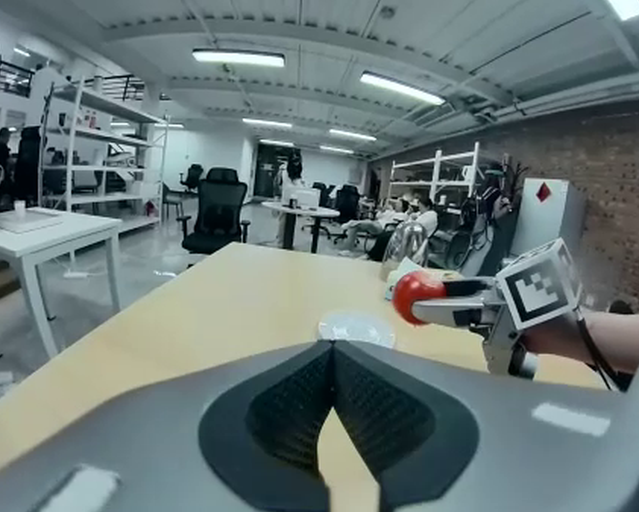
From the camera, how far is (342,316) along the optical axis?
0.480 meters

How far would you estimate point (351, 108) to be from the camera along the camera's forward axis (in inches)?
153.74

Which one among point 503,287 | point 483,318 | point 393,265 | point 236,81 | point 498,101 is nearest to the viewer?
point 503,287

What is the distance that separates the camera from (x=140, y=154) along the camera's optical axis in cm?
321.1

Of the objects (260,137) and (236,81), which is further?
(260,137)

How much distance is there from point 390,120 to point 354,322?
507.7 centimetres

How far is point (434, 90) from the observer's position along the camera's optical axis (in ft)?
9.146

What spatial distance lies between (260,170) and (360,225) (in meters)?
3.089

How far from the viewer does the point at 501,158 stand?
2.673 meters

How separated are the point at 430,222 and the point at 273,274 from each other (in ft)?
8.819

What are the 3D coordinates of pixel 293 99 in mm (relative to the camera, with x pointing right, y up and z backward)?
(-522, 2994, -3810)

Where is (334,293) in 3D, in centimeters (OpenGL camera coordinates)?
(4.1, -10.3, -61.7)

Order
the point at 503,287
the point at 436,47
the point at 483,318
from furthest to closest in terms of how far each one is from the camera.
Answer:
the point at 436,47 → the point at 483,318 → the point at 503,287

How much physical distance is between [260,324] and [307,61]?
3.706 metres

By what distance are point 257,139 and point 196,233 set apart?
3.954m

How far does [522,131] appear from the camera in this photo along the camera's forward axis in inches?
87.90

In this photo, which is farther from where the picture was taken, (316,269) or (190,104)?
(190,104)

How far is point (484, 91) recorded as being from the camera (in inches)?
84.32

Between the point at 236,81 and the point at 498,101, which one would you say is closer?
the point at 498,101

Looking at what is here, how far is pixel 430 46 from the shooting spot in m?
1.801

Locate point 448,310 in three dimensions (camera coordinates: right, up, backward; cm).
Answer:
(15.3, -6.8, -25.0)

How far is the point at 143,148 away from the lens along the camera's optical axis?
3191mm

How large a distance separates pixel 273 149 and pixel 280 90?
5.162 feet
